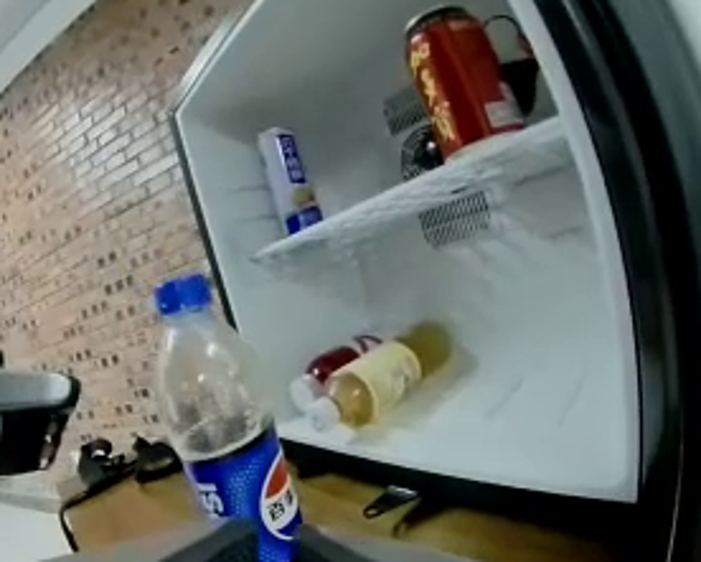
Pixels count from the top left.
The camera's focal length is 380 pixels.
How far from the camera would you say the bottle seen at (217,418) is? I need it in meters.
I'd say 0.188 meters.
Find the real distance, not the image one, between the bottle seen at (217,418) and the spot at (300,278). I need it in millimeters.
Looks like 343 millimeters.
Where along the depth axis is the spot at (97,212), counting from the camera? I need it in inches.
About 60.1 inches.
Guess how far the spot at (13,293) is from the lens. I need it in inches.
Roughly 67.9 inches from the viewpoint.
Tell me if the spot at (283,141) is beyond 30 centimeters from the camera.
Yes.
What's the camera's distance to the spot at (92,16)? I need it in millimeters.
About 1447 millimeters.
